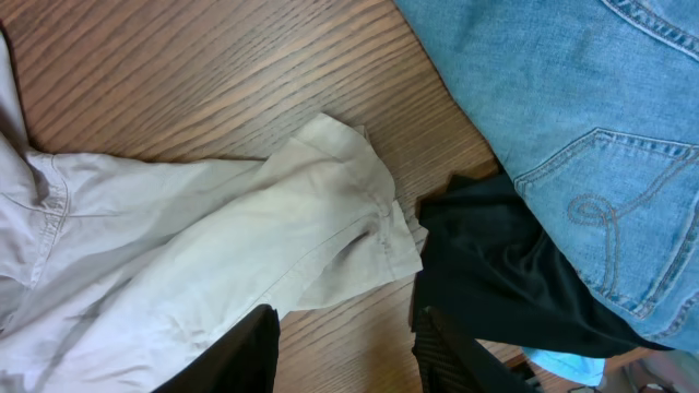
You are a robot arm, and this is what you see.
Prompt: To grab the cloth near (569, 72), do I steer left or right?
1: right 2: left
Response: 1: right

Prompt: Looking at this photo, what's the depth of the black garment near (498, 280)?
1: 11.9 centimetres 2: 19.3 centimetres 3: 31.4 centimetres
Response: 3: 31.4 centimetres

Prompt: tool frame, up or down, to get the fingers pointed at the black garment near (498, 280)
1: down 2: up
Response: 1: down

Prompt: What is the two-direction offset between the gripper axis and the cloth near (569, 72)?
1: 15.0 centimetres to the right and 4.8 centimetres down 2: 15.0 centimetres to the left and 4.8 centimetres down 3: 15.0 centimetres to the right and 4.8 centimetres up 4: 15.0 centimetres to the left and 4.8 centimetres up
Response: 3: 15.0 centimetres to the right and 4.8 centimetres up

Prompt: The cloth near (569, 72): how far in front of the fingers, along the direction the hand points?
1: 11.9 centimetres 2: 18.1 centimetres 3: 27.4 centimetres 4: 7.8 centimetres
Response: 2: 18.1 centimetres

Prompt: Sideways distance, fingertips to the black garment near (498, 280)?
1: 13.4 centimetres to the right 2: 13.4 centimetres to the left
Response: 1: 13.4 centimetres to the right

